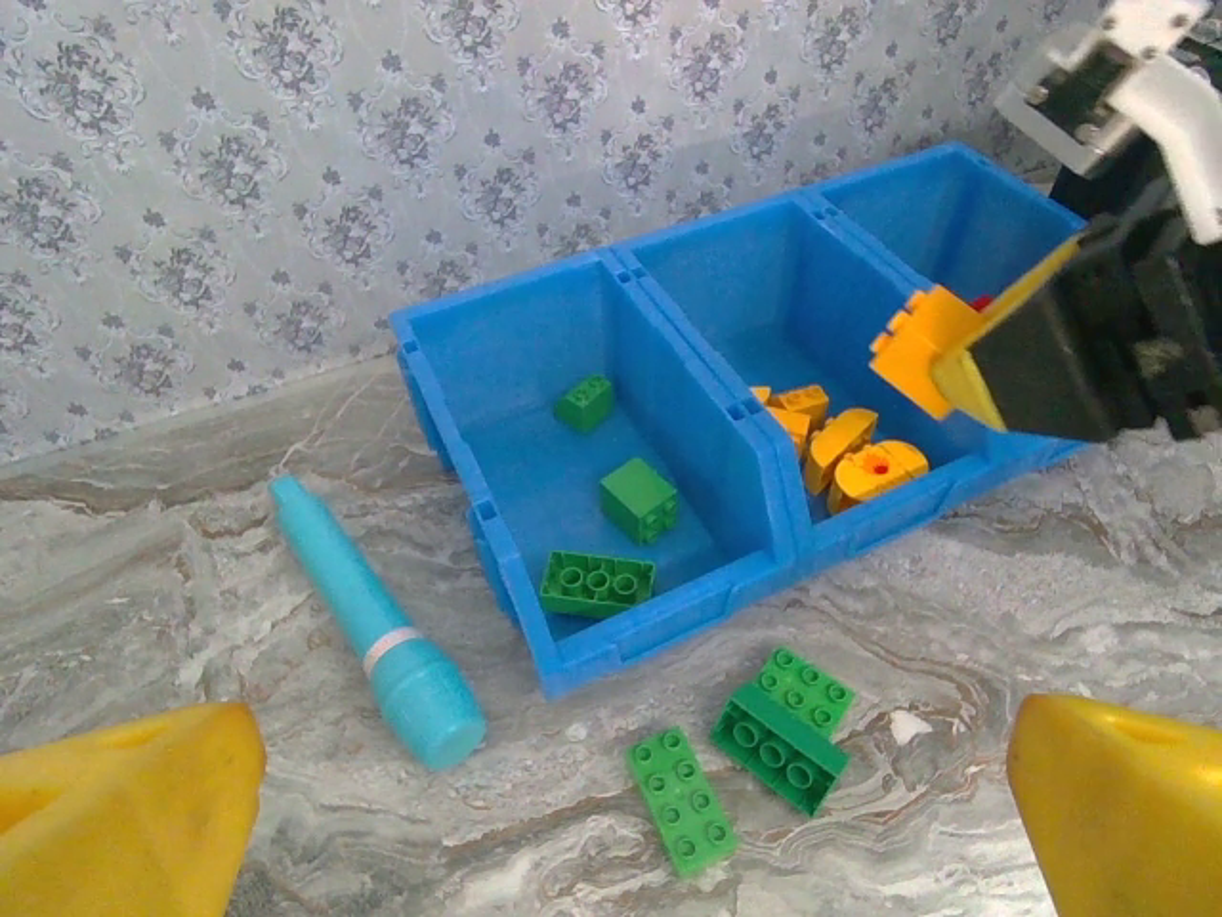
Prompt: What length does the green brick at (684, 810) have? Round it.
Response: approx. 6 centimeters

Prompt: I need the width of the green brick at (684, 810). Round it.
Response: approx. 3 centimeters

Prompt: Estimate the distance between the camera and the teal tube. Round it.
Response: approx. 37 centimeters

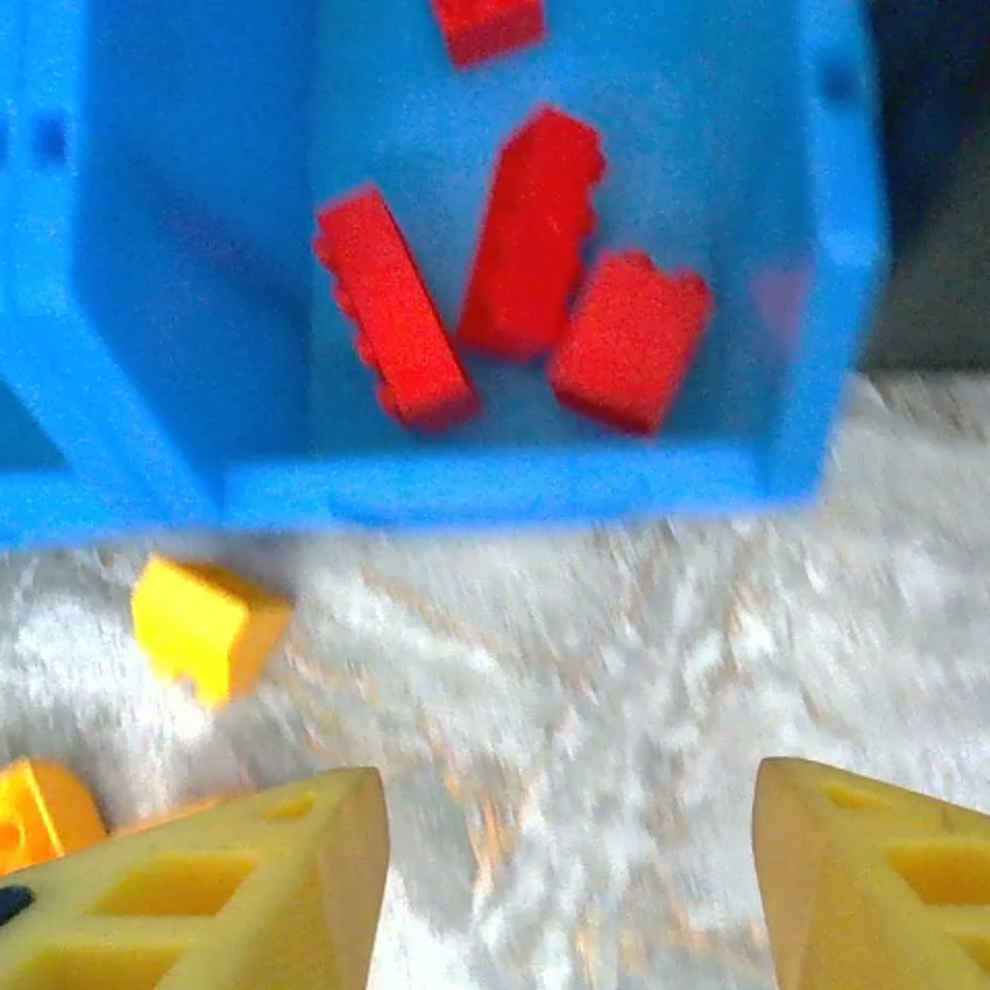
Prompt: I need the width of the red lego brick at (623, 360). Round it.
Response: approx. 3 centimeters

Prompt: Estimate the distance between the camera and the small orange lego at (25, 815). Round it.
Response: approx. 22 centimeters

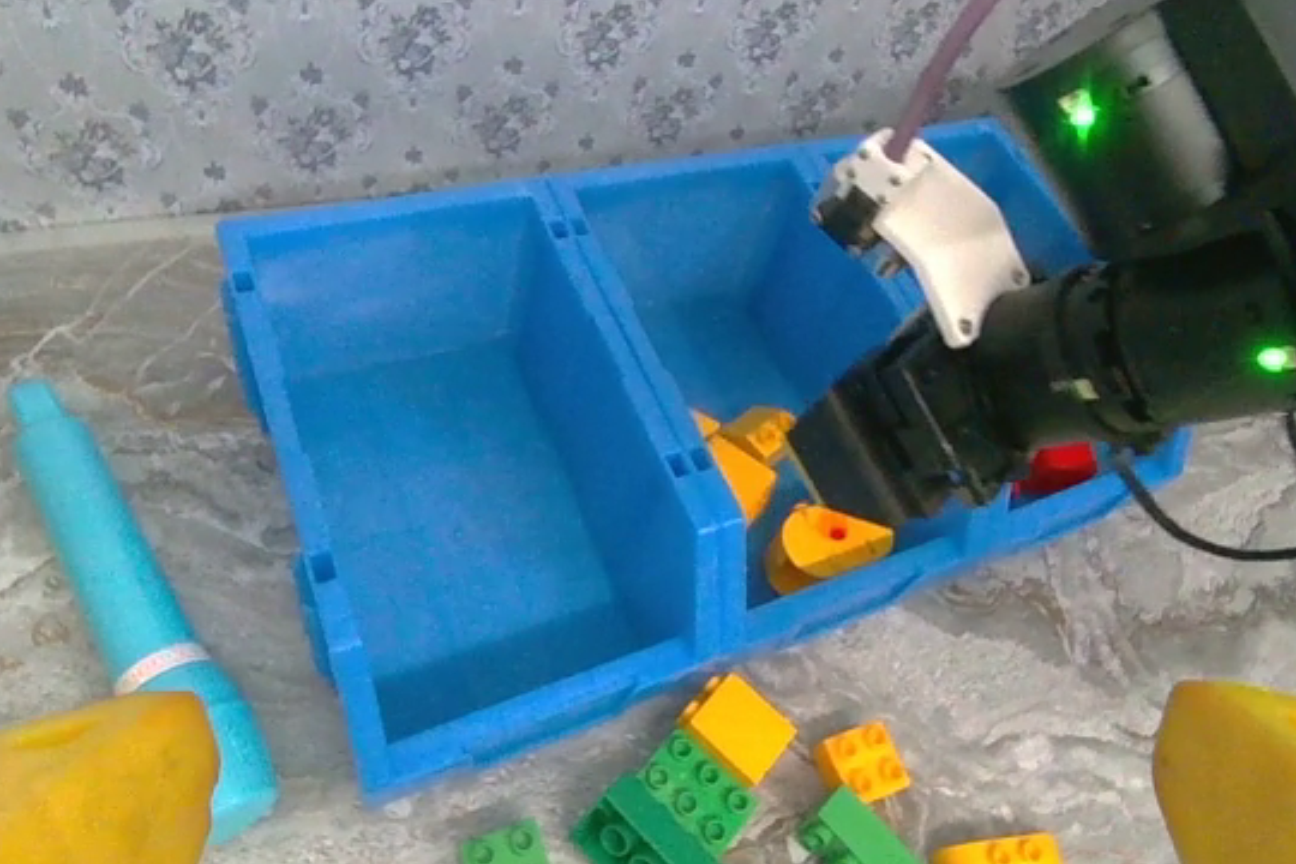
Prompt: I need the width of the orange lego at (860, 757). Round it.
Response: approx. 4 centimeters

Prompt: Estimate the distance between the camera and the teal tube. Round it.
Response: approx. 37 centimeters

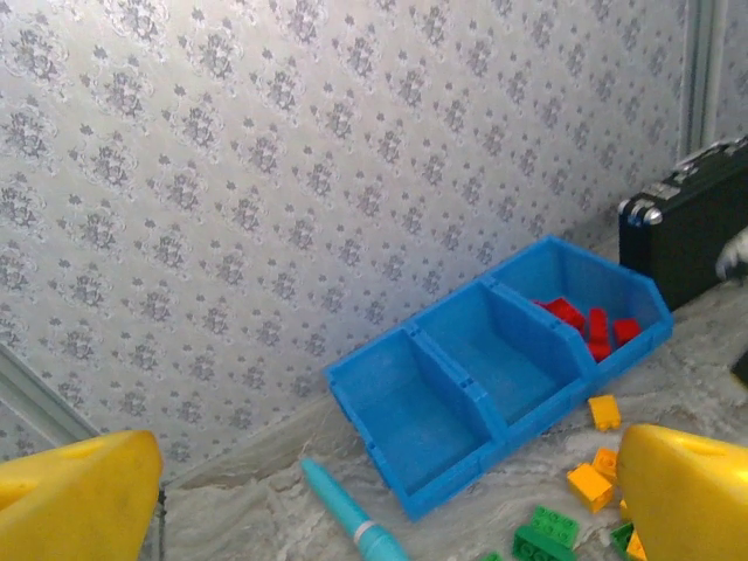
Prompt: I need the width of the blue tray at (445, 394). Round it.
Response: approx. 25 centimeters

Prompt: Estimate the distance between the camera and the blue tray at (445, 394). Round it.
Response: approx. 69 centimeters

